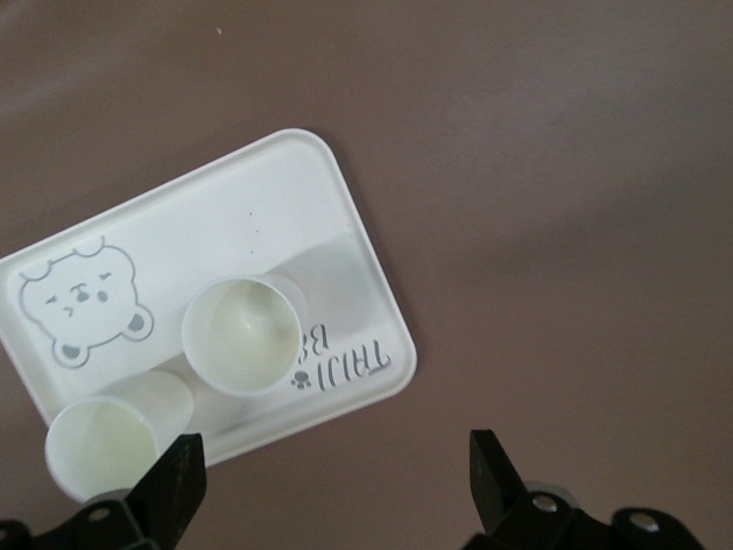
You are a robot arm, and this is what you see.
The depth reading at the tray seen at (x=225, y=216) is 0.35 m.
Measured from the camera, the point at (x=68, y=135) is 0.35 m away.
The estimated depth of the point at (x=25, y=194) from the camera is 0.36 m.
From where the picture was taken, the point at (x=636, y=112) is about 0.33 m away.
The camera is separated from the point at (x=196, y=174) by 0.34 m.
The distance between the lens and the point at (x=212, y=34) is 0.34 m.
